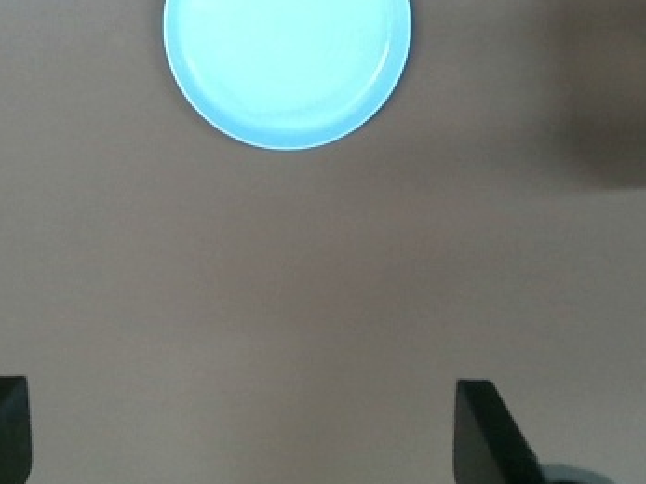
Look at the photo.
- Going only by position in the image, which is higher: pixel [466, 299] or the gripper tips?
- Pixel [466, 299] is higher in the image.
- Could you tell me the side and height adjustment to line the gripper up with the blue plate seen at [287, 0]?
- About 0.4 in right and 5.5 in up.
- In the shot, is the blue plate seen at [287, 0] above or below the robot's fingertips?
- In the shot, the blue plate seen at [287, 0] is above the robot's fingertips.
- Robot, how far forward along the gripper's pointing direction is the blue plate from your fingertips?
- Around 15.7 in forward.
